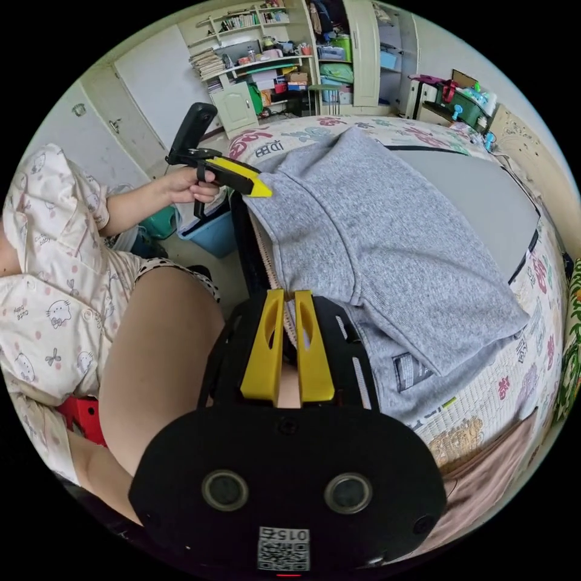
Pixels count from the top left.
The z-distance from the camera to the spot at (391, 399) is 28.3 cm.
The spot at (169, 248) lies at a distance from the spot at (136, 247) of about 56.5 cm.
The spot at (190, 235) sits 107.9 cm from the camera.
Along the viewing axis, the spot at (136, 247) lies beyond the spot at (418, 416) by 87.6 cm.
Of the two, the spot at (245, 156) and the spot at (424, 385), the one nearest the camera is the spot at (424, 385).
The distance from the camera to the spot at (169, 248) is 168.9 cm.
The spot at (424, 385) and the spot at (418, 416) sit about 7.5 cm from each other.
